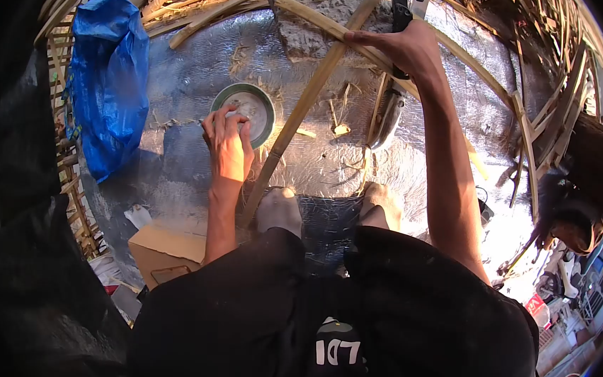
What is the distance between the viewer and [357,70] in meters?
0.348

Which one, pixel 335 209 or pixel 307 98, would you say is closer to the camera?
pixel 307 98

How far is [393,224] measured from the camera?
0.426 m

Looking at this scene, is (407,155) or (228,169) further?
(407,155)

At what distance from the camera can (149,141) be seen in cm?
43.9

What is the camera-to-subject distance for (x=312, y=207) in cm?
45.4

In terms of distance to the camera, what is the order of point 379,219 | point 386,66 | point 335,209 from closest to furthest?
point 386,66 → point 379,219 → point 335,209

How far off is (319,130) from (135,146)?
16.30 inches

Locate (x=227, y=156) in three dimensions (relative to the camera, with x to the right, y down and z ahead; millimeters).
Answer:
(-122, -52, 342)

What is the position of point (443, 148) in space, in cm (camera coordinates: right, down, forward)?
(16.2, -4.6, 20.6)

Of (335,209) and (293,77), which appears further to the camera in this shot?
(335,209)

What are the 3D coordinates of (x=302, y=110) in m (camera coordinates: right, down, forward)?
(0.002, -0.117, 0.313)

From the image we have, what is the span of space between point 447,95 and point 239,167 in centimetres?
32.3

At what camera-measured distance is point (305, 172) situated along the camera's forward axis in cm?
42.8

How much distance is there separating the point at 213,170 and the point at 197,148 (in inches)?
4.86

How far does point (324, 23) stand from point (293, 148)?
0.238 metres

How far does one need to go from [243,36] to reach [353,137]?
0.302 meters

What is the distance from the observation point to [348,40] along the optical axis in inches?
9.95

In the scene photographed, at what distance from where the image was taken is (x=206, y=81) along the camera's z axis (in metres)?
0.379

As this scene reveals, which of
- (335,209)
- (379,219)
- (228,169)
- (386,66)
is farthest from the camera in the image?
(335,209)

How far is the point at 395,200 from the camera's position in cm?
41.9

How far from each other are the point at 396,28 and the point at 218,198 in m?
0.388

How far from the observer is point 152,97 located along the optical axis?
15.26 inches
